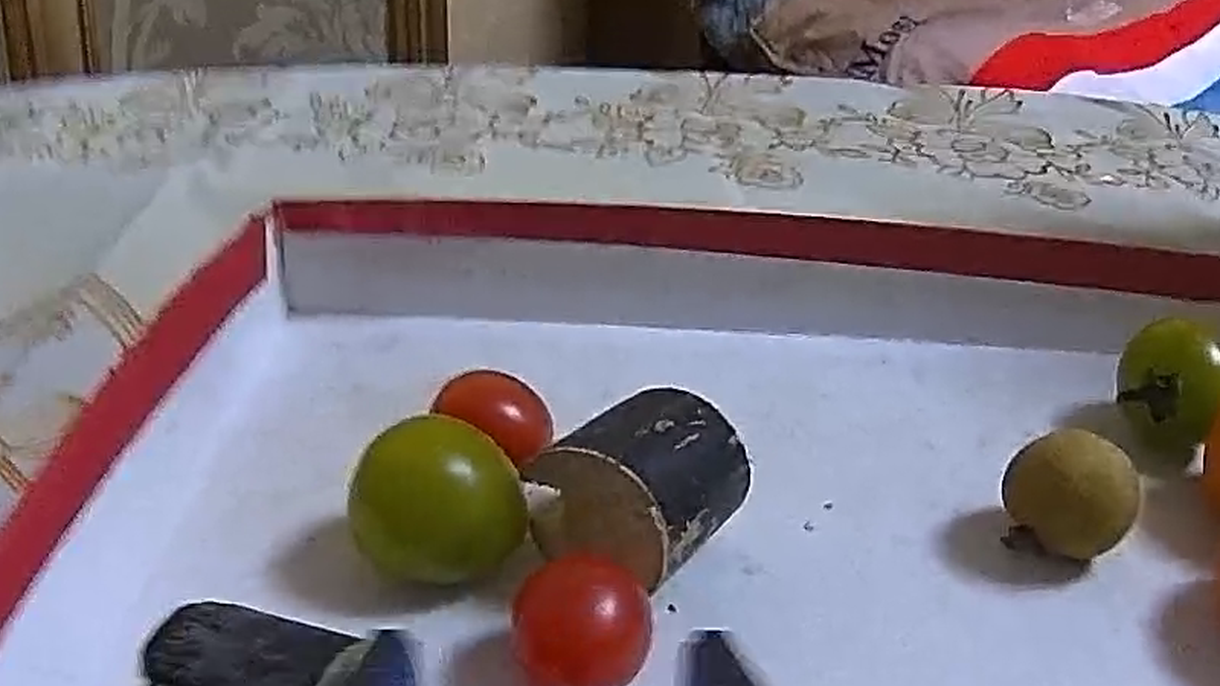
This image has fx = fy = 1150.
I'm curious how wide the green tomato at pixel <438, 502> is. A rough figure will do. around 3 centimetres
